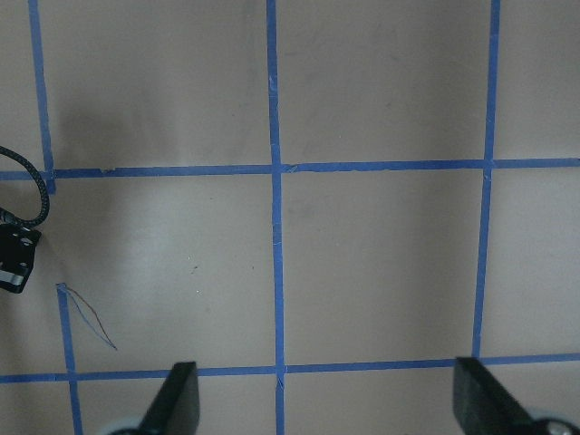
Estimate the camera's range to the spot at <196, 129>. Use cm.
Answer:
About 45.6cm.
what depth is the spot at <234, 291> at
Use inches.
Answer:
About 19.3in.
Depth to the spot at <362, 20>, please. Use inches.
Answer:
About 17.5in.
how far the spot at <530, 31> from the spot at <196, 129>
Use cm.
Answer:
About 37.7cm.
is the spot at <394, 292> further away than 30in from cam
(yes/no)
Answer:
No.
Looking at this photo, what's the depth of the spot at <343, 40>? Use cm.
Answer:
About 44.7cm.
